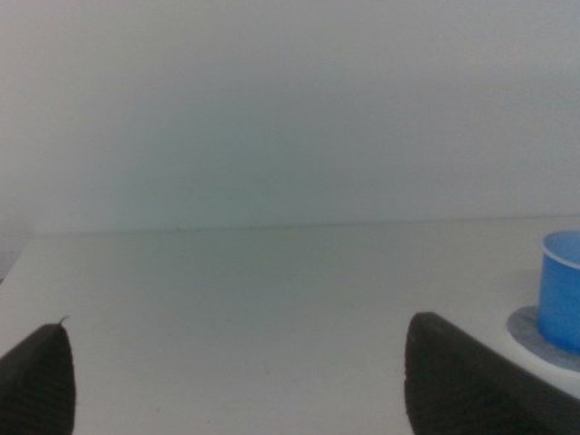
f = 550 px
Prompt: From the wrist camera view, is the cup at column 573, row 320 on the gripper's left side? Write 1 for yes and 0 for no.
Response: 0

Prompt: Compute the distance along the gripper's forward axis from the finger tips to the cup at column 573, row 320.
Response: 24.1 cm.

